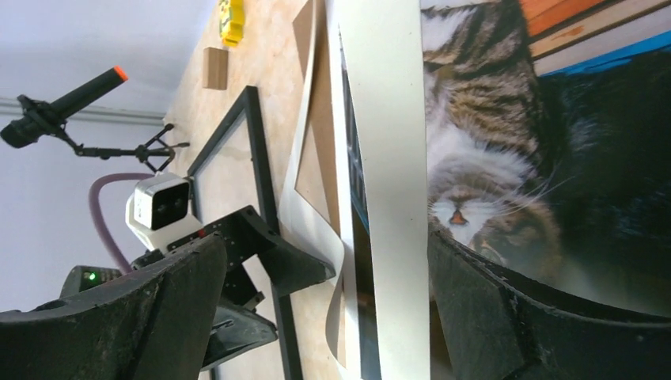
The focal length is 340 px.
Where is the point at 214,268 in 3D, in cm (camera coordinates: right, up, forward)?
(-4.6, -2.9, 13.0)

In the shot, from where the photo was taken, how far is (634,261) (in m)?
0.14

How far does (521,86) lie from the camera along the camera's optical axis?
0.18 meters

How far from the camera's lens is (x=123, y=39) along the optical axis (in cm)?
66.0

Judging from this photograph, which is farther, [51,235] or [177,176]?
[51,235]

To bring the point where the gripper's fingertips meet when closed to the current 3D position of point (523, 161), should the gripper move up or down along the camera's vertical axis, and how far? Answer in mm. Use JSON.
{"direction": "up", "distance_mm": 37}

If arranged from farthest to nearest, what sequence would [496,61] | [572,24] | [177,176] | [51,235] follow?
[51,235] > [177,176] > [496,61] > [572,24]

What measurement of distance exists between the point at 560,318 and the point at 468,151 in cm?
15.5

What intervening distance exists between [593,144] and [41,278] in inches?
40.41

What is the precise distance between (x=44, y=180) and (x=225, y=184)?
580mm

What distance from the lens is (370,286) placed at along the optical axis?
28.0 centimetres

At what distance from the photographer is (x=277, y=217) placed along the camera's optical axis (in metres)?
0.41

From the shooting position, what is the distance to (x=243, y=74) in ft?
1.60

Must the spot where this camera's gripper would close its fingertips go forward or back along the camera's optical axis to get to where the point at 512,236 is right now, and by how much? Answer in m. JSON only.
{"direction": "forward", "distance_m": 0.036}

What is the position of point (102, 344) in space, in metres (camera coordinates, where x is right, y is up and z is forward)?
(-0.047, -0.030, 0.067)

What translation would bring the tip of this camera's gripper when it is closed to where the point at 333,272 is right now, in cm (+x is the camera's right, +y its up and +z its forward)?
(0.2, -5.5, 17.1)

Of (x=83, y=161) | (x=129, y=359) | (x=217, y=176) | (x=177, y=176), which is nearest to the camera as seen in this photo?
(x=129, y=359)

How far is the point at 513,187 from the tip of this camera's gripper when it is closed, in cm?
10.8

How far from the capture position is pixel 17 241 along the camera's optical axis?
761mm

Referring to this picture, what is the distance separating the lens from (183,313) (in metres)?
0.10

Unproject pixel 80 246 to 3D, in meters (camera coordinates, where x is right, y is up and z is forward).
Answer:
(-0.623, -0.132, 0.825)

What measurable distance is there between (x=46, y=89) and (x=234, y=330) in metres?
0.85

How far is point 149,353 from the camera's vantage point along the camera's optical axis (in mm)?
85

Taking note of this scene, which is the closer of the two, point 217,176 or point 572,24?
point 572,24

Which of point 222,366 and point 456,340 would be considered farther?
point 222,366

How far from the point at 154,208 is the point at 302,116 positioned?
16.7 centimetres

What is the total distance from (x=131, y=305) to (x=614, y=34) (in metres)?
0.21
